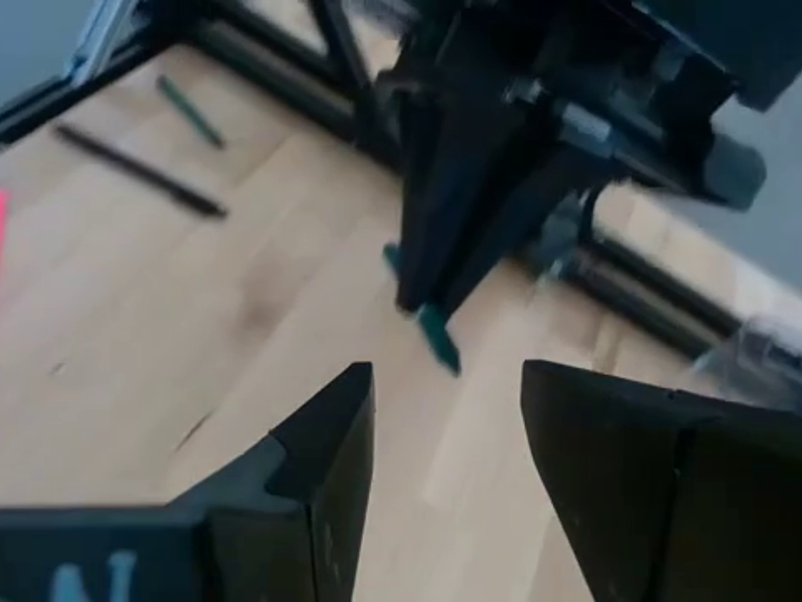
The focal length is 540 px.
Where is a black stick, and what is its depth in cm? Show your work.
Pixel: (191, 199)
Endpoints: (57, 126), (223, 217)
Size in pixels = √((223 − 57)² + (217 − 126)²) = 189 px
Real size ≈ 14.3 cm
Distance from the camera = focal length × real size ÷ size in pixels = 540 × 14.3 ÷ 189 = 40.9 cm
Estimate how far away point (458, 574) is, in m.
0.342
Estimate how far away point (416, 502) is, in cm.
35.6
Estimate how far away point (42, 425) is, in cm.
30.5
